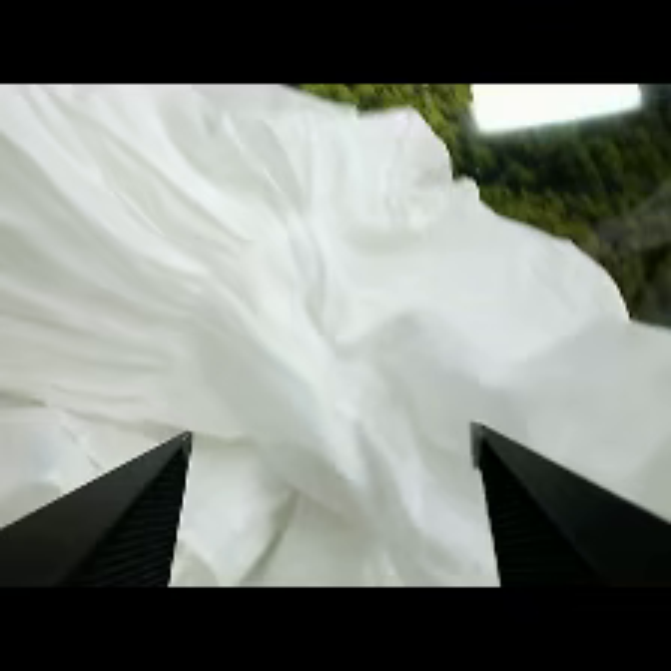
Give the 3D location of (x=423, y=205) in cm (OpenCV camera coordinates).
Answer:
(8.7, -11.1, 56.5)

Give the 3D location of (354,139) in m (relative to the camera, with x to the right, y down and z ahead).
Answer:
(0.032, -0.157, 0.544)

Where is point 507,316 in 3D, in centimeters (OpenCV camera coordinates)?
(15.8, -2.5, 58.3)

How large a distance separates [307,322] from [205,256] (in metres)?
0.082

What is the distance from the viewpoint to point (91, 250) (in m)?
0.453

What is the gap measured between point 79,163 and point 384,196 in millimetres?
227

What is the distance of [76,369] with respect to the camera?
1.440 feet

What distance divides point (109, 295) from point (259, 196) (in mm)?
126

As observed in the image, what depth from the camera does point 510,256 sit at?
599 mm

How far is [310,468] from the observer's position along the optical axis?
46.6cm

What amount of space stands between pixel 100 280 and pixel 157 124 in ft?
0.347

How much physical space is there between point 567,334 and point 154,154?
0.359 metres

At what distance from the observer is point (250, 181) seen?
1.635 ft

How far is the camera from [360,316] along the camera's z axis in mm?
524

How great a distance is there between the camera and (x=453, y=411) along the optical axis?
1.749ft

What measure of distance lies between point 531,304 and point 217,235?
273 millimetres

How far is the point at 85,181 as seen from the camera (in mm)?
448

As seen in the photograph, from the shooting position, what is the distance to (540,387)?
1.878 feet
